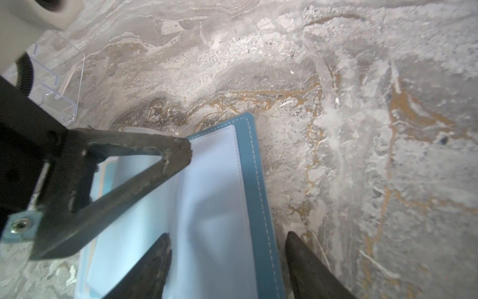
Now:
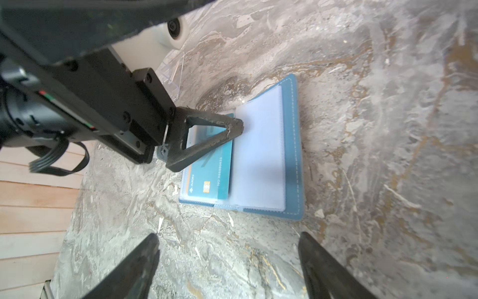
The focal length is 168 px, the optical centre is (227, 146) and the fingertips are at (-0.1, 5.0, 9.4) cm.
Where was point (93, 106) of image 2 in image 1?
out of view
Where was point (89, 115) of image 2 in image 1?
out of view
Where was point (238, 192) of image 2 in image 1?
[183, 276]
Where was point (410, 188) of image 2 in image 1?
[386, 253]
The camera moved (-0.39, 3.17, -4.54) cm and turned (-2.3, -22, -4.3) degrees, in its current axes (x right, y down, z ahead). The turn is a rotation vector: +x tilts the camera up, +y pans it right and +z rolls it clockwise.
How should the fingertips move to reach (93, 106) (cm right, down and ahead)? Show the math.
Same point in image 1: out of view, so can't triangulate
Estimated depth ≈ 9.2 cm
Right of the camera = (x - centre x) × depth / focal length = (93 - 227) × 9.2 / 168 = -7.3 cm
Down from the camera = (y - centre y) × depth / focal length = (106 - 146) × 9.2 / 168 = -2.2 cm
From the fingertips = (right, down, depth) - fingertips = (-7.3, -2.2, 9.2) - (-0.1, 5.0, 9.4) = (-7.2, -7.2, -0.2) cm
Between the fingers? no
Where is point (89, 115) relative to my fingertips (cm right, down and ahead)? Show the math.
Same point in image 1: out of view, so can't triangulate
Estimated depth ≈ 9.5 cm
Right of the camera ≈ -7.8 cm
Down from the camera ≈ -1.6 cm
From the fingertips = (right, down, depth) - fingertips = (-7.8, -1.6, 9.5) - (-0.1, 5.0, 9.4) = (-7.7, -6.6, 0.1) cm
Between the fingers? no
